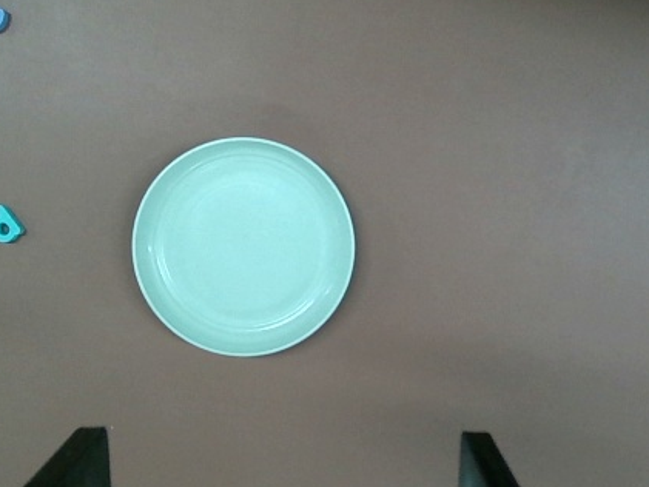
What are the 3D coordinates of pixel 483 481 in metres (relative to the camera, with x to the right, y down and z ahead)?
(0.033, 0.050, 0.126)

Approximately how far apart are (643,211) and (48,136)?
0.567 metres

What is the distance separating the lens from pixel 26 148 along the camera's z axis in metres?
0.544

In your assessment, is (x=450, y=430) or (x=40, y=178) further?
(x=450, y=430)

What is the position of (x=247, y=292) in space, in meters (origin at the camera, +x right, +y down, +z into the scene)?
(-0.072, 0.045, 0.560)

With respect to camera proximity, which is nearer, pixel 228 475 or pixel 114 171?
pixel 114 171

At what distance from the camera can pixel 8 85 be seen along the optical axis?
21.14 inches

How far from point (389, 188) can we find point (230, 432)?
27.9cm

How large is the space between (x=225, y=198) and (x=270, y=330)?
0.426 ft

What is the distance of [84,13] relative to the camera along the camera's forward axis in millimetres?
532

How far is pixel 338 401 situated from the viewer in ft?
1.907

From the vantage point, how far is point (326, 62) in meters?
0.545

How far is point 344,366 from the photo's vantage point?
0.578 m

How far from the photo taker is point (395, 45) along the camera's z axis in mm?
546

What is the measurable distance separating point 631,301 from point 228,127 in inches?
16.68

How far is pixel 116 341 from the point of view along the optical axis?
56.8cm

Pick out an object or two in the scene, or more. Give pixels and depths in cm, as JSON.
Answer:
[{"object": "empty green plate", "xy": [244, 245], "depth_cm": 55.5}]
